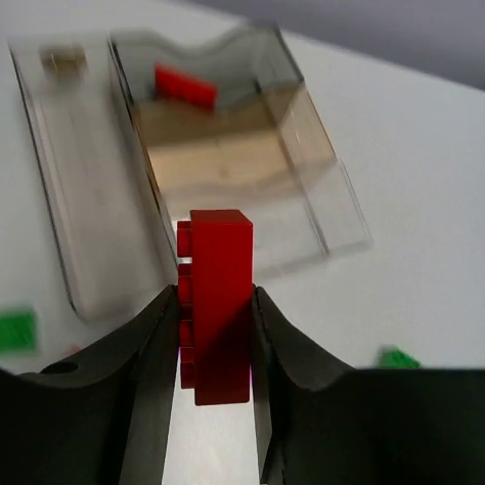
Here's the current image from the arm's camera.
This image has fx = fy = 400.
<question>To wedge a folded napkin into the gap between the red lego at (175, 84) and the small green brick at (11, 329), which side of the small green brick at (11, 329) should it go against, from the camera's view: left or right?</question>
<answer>right</answer>
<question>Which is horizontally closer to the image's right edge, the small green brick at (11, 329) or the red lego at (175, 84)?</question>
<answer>the red lego</answer>
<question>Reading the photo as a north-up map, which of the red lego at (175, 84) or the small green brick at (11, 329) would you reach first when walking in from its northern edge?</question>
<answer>the red lego</answer>
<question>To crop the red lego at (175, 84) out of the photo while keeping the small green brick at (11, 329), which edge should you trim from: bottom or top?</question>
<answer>top</answer>
